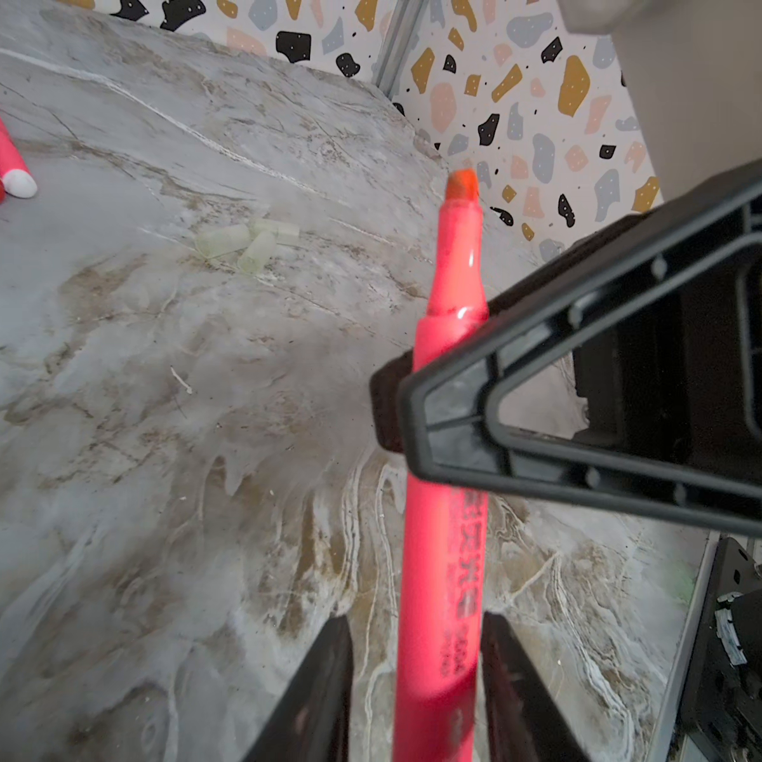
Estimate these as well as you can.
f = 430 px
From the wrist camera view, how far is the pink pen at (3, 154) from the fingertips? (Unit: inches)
13.2 inches.
